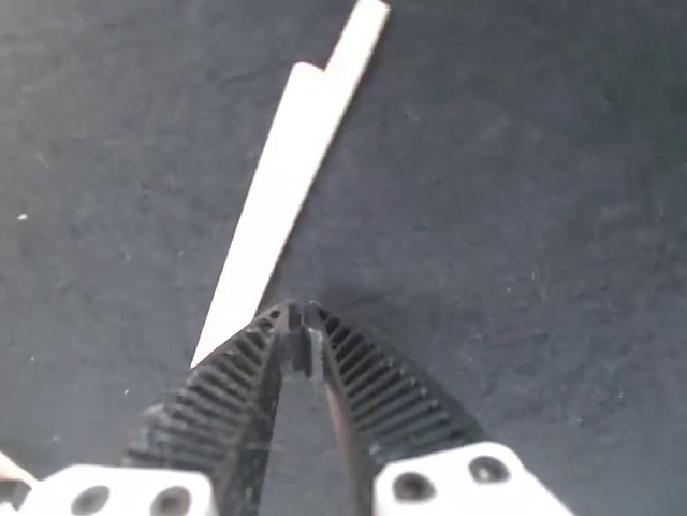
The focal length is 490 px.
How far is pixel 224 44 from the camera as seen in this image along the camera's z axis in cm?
10.2

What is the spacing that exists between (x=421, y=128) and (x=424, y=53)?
0.051ft

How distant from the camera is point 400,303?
131 millimetres

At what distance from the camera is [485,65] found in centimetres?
10.1

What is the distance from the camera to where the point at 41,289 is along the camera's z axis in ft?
0.448

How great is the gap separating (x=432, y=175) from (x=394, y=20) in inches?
1.34

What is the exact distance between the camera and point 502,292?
12.7 cm

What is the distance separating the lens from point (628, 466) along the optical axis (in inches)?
6.20

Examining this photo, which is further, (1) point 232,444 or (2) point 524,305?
(2) point 524,305

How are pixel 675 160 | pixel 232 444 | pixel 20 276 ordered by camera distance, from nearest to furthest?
pixel 232 444, pixel 675 160, pixel 20 276

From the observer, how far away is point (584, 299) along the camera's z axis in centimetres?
12.7

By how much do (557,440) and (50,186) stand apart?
0.161m

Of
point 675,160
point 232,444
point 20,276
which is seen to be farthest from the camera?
point 20,276

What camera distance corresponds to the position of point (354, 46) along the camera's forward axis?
100 millimetres

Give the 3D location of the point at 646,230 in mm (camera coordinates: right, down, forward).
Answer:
(74, -5, 117)

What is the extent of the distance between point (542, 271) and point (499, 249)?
0.043 feet

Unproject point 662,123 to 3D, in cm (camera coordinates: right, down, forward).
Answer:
(7.0, -2.7, 10.5)

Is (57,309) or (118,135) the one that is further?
(57,309)

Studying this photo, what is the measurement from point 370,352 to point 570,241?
2.23 inches

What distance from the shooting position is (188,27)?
0.101 metres

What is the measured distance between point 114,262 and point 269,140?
0.056m

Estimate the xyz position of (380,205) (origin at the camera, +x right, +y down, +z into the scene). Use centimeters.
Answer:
(1.0, -1.1, 11.8)
